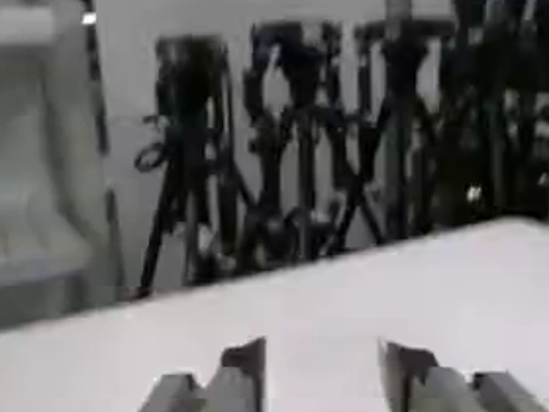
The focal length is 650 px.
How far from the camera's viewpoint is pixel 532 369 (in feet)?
1.500

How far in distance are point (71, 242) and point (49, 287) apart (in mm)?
301

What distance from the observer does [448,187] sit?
1.463m

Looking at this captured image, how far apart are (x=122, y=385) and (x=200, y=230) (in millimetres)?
755

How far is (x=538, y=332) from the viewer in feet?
1.696

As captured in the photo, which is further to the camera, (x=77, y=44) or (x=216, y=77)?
(x=216, y=77)

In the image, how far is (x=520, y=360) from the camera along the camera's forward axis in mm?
474

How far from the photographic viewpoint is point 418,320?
1.817ft

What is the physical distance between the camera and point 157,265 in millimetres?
1492

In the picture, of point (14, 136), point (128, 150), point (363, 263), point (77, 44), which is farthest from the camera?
point (128, 150)

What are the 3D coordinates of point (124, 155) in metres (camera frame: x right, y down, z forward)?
(-0.353, -0.118, 1.533)

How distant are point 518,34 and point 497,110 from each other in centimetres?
18.7

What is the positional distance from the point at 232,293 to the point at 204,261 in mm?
577

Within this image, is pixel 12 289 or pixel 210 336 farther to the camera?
pixel 12 289

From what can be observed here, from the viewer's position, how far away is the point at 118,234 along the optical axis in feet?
3.192

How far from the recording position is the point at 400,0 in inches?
76.88

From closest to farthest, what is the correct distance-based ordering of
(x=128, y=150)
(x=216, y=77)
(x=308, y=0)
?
(x=216, y=77) < (x=128, y=150) < (x=308, y=0)

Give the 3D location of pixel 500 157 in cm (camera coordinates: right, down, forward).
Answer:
(56.2, -11.9, 159.3)

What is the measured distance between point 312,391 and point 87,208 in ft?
2.410

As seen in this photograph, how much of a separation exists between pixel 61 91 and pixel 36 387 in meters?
0.745

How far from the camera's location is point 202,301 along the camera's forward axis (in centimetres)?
63.3

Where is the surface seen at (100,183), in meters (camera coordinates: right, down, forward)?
(-0.256, -0.034, 0.963)

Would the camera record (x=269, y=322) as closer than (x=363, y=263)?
Yes
